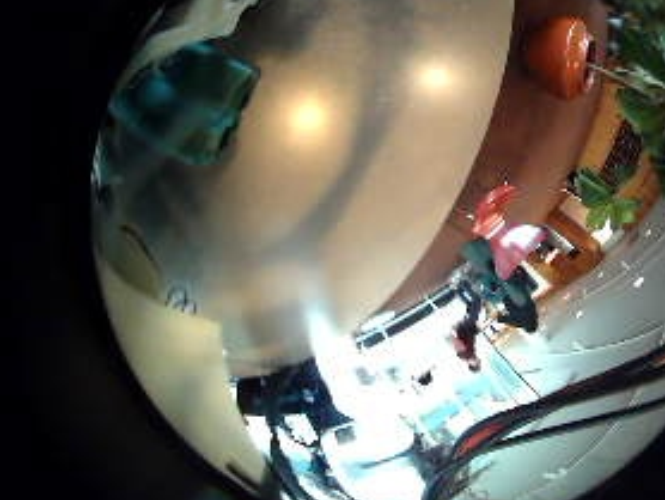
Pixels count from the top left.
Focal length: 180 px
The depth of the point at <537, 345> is 96.4 inches.
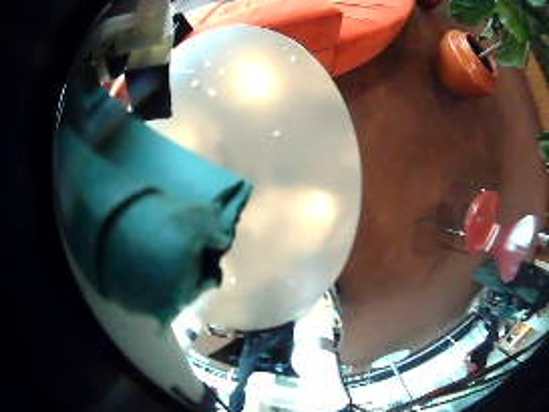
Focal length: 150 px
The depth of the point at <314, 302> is 12.9 inches.
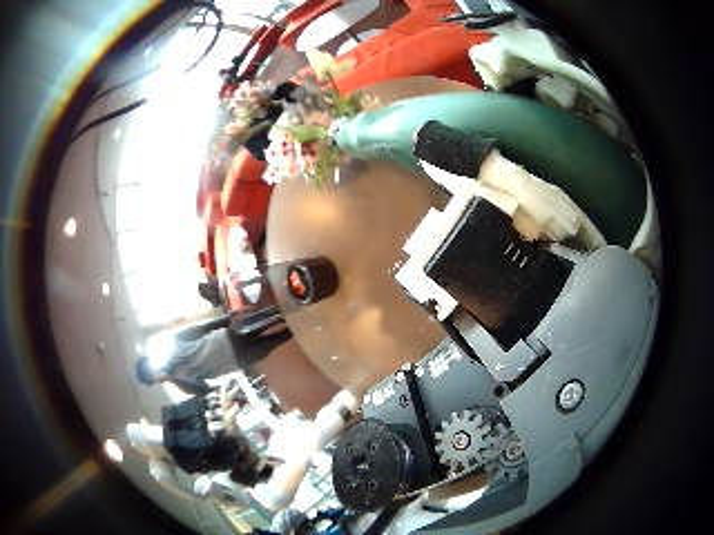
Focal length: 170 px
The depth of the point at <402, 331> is 13.8 inches.
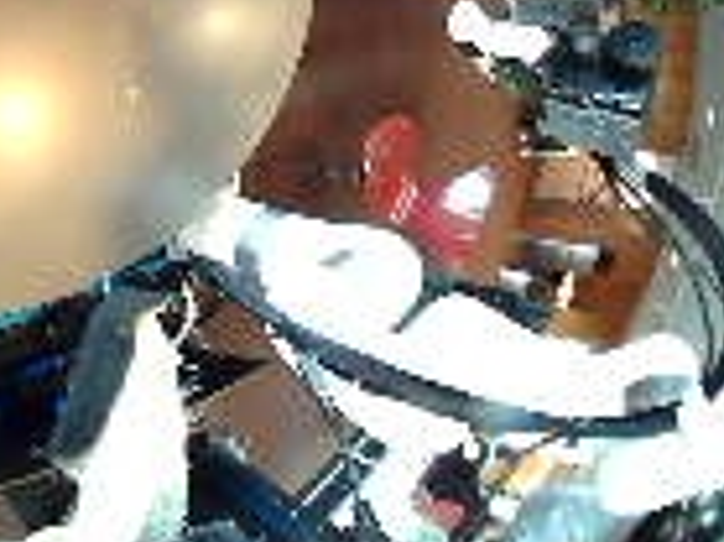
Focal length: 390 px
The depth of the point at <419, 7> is 94.0 inches.
